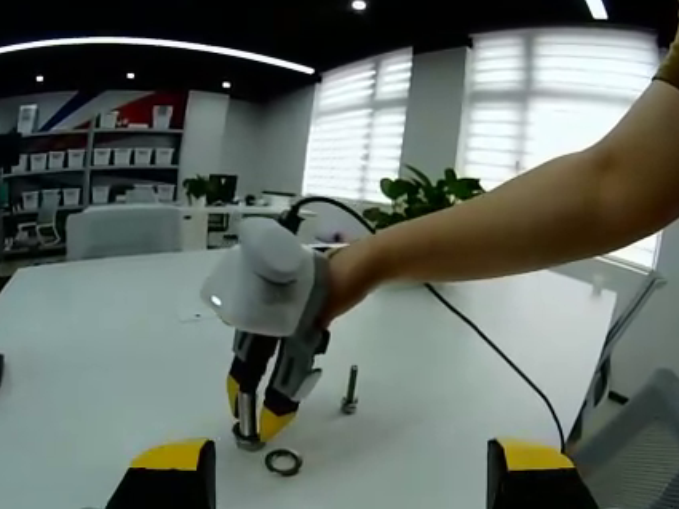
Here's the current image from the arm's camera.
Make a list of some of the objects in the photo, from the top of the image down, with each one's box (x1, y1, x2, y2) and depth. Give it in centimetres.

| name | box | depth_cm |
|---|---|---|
| white storage bin | [153, 105, 173, 129] | 429.4 |
| green potted plant | [363, 164, 484, 230] | 102.7 |
| black monitor | [208, 174, 238, 204] | 378.7 |
| green potted plant | [182, 176, 209, 204] | 338.2 |

